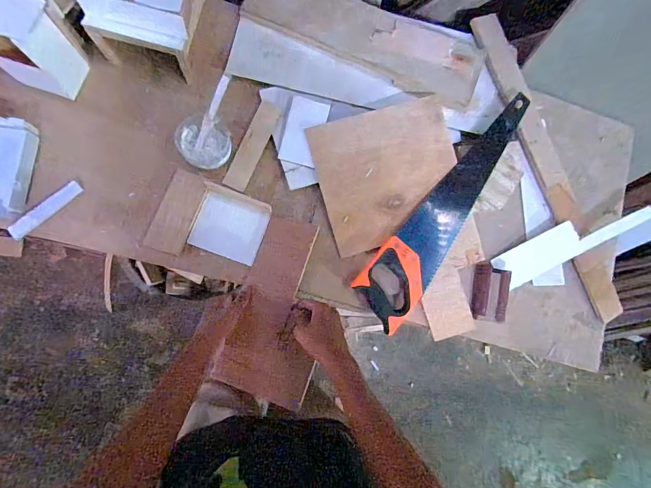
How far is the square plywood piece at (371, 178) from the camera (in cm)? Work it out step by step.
Opposite edges: (321, 193), (455, 157)
Physical span ~ 26.5 cm
Span in the image = sqrt((455 - 321)**2 + (193 - 157)**2) = 139 px
Focal length ~ 340 px
Depth = focal length * physical span / span in the image = 340 * 26.5 / 139 = 64.8 cm
